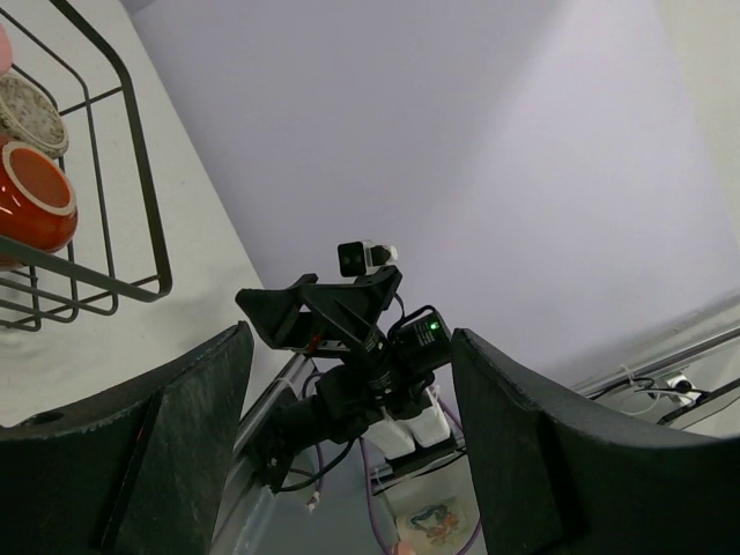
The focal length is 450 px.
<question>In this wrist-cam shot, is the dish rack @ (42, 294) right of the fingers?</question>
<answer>no</answer>
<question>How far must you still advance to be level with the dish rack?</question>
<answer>Roughly 3.9 inches ahead of the tips.</answer>
